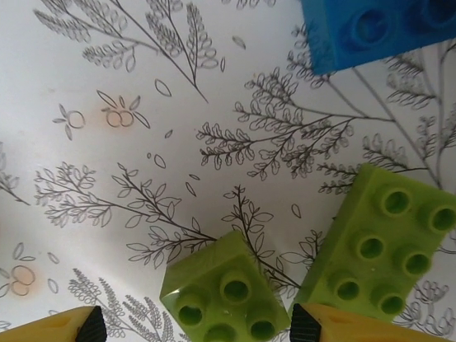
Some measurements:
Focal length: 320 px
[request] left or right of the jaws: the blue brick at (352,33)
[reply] Right, that's it.
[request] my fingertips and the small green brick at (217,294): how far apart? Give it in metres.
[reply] Distance is 0.009 metres.
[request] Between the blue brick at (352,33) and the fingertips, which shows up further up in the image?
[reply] The blue brick at (352,33) is further up in the image.
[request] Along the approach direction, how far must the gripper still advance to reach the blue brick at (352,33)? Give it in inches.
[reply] Approximately 0.6 inches.
